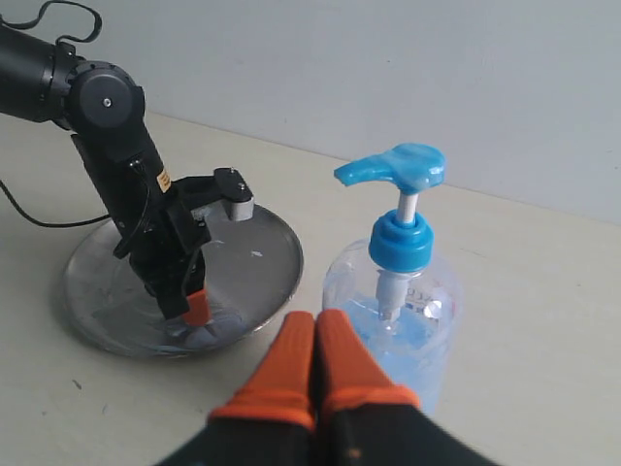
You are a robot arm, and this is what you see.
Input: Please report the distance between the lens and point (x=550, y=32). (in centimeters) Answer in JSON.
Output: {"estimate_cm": 54.5}
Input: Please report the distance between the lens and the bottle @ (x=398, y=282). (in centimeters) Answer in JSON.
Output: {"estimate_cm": 27.2}
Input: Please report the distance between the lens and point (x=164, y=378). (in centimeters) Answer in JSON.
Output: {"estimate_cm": 43.8}
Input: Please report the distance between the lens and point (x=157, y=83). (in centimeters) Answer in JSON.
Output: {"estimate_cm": 83.1}
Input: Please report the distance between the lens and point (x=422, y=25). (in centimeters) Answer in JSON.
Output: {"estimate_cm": 59.9}
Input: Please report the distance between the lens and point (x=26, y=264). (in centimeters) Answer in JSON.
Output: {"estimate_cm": 55.2}
